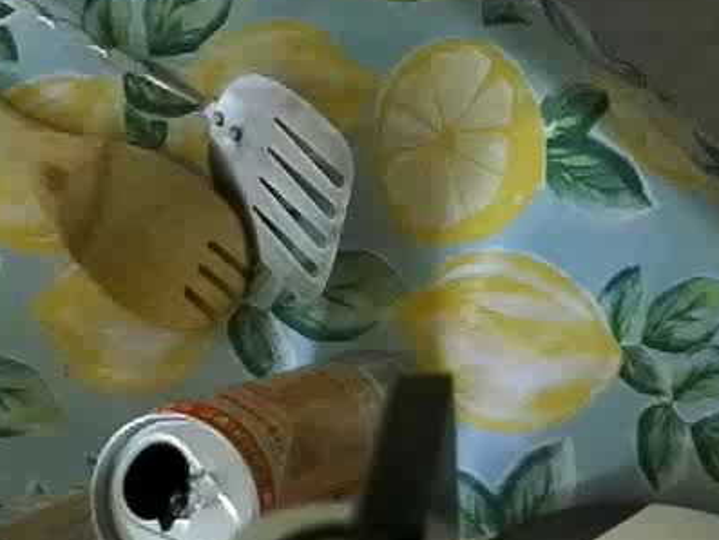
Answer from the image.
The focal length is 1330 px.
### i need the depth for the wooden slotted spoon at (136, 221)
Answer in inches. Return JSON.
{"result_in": 22.6}

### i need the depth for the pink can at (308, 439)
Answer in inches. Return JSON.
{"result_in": 16.9}

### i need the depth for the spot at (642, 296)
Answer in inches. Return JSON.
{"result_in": 19.7}

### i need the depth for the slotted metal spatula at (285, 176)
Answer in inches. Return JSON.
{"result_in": 21.0}

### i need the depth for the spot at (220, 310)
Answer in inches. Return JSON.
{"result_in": 22.1}

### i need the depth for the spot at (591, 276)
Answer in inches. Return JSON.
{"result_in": 19.9}

